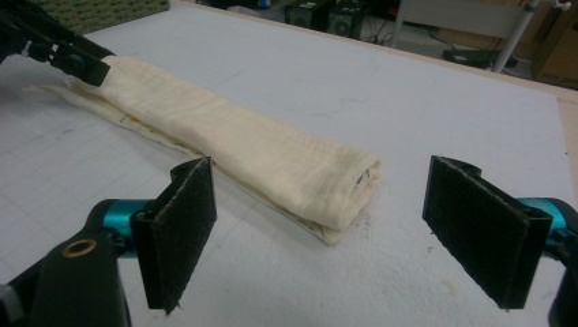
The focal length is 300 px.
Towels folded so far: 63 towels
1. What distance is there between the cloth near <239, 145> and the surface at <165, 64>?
Roughly 216mm.
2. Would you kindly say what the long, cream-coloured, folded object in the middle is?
A folded cloth
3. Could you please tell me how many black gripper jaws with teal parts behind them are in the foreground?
There are two black gripper jaws in the foreground.
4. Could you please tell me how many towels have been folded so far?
63 towels
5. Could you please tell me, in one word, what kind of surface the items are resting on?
Table
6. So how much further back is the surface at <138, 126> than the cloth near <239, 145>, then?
Roughly 40mm.
